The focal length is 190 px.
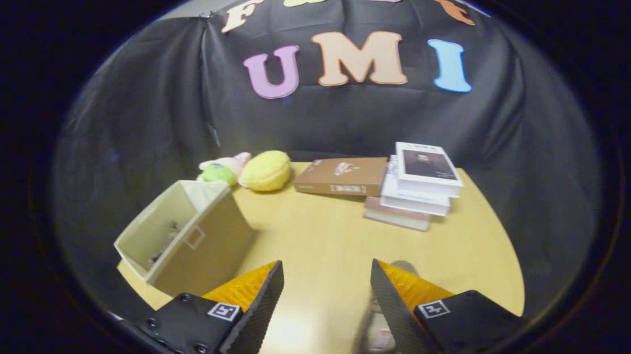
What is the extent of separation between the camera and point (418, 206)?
15.30 inches

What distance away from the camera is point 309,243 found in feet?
1.332

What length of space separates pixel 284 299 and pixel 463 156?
916 millimetres

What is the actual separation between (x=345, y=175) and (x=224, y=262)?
16.20 inches

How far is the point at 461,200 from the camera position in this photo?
16.98 inches

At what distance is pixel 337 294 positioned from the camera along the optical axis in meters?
0.279

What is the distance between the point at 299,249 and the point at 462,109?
0.844 meters

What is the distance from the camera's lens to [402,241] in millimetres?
363

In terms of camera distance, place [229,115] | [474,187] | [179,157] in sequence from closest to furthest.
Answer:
[474,187], [179,157], [229,115]

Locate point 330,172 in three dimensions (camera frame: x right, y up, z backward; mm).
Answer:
(46, 18, -579)

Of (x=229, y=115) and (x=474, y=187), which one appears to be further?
(x=229, y=115)

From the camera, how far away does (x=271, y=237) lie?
0.435 m

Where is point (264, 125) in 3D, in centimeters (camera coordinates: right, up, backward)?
(-27.4, 31.8, -93.1)

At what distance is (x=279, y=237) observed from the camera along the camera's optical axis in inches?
17.03

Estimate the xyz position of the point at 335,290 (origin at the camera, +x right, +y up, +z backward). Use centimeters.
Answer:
(3.4, -24.4, -28.9)

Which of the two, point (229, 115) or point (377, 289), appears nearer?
point (377, 289)

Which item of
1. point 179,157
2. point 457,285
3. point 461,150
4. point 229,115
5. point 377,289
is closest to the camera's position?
point 377,289

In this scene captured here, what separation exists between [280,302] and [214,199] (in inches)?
10.05

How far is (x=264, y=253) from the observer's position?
0.392 meters

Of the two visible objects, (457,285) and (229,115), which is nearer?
(457,285)

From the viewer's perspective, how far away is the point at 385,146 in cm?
80.2

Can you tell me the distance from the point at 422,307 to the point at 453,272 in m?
0.346

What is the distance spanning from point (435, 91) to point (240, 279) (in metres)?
0.857
